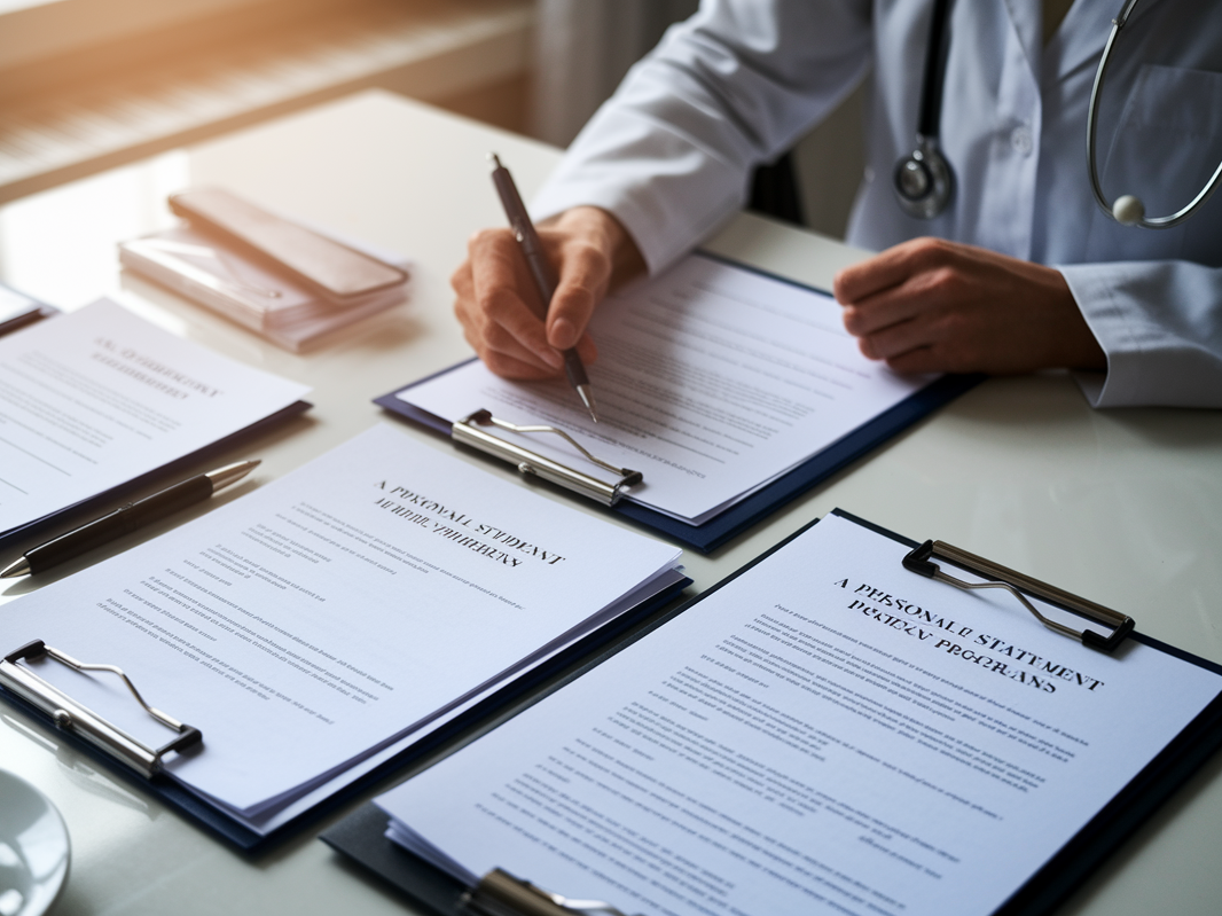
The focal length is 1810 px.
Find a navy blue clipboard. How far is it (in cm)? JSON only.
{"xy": [347, 793], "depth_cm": 71.0}
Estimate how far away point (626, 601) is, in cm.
79.7
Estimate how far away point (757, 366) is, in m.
0.979
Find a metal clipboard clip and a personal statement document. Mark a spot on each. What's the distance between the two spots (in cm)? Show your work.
Metal clipboard clip: at (1018, 590), depth ≈ 79.8 cm
Personal statement document: at (331, 616), depth ≈ 78.4 cm
Difference in the image plane ≈ 30.1 cm
Depth difference = 79.8 - 78.4 = 1.4 cm
Distance = √(difference in the image plane² + depth difference²) = √(30.1² + 1.4²) = 30.1 cm
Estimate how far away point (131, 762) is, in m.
0.715
